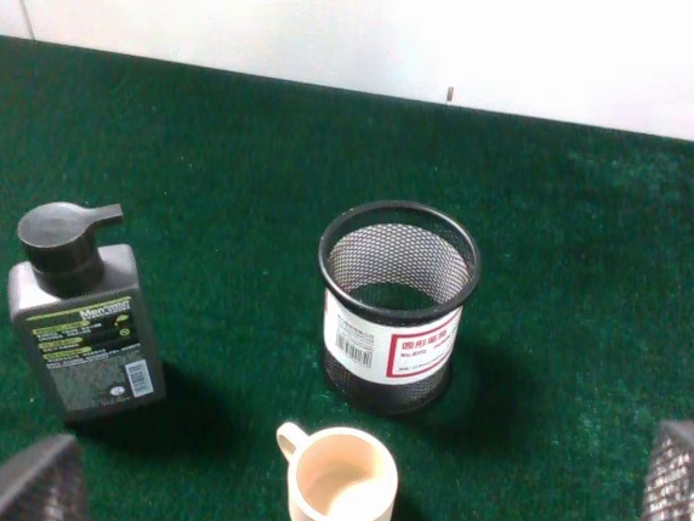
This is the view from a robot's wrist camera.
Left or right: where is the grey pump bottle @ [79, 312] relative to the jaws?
left

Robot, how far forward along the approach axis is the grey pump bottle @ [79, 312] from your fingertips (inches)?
9.5 inches

